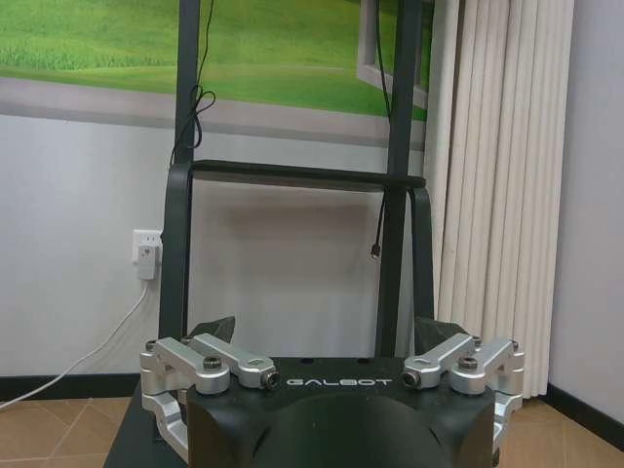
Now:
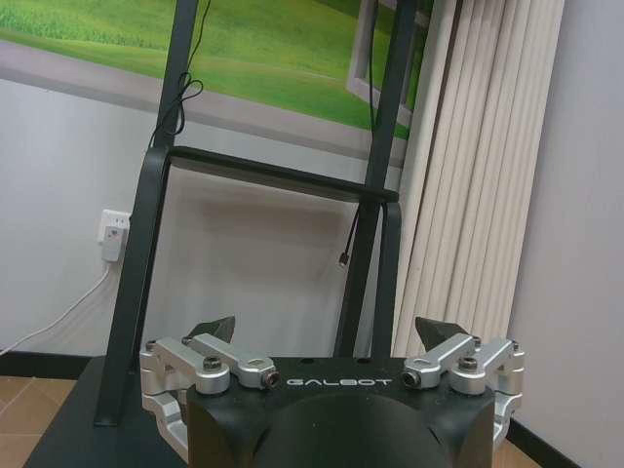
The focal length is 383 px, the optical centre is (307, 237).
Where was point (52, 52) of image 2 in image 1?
[67, 83]
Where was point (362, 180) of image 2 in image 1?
[384, 170]
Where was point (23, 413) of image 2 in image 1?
[86, 433]
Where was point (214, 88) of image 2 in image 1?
[225, 96]
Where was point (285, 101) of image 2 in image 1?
[297, 99]
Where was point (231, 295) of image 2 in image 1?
[267, 299]
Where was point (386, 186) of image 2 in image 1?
[410, 172]
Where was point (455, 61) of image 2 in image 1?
[467, 34]
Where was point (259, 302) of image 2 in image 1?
[295, 303]
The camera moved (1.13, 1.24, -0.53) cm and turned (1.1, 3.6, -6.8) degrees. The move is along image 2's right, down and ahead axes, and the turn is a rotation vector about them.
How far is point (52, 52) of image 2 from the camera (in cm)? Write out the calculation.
Same point in image 1: (67, 83)
Lens distortion: small
With the camera's turn undone = (67, 83) rotated by (-1.1, -3.6, 6.8) degrees = (55, 56)
Disparity in y = 56 - 52 = 4 px, too small to triangulate
Estimated depth: about 86.8 cm
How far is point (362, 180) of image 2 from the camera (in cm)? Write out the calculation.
Same point in image 1: (384, 170)
Lens distortion: small
With the camera's turn undone = (384, 170) rotated by (-1.1, -3.6, 6.8) degrees = (366, 186)
Disparity in y = 186 - 180 = 6 px, too small to triangulate
Estimated depth: about 108.2 cm
